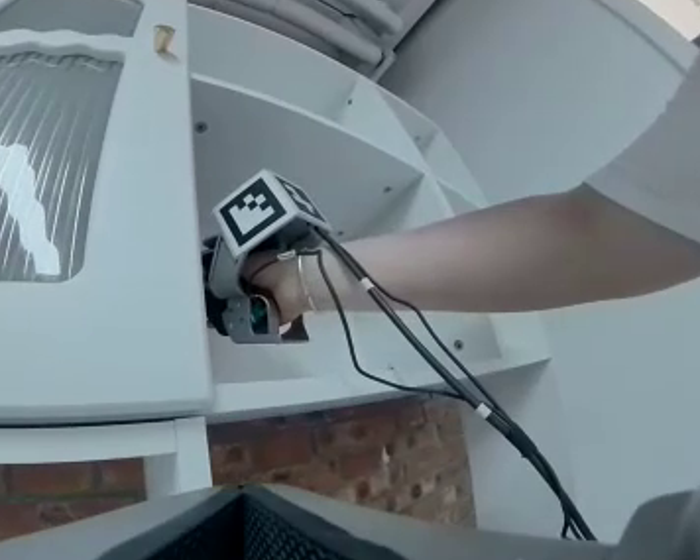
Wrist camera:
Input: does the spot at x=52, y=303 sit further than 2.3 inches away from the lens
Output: yes
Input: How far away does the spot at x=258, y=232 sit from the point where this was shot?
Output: 9.9 inches
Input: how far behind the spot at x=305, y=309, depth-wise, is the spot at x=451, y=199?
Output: 13.0 inches
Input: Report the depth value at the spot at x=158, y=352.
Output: 4.2 inches
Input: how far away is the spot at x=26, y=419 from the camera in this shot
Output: 2.5 inches
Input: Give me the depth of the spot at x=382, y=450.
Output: 23.8 inches
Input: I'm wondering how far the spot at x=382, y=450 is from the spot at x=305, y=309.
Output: 19.3 inches
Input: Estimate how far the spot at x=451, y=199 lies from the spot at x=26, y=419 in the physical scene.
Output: 26.1 inches
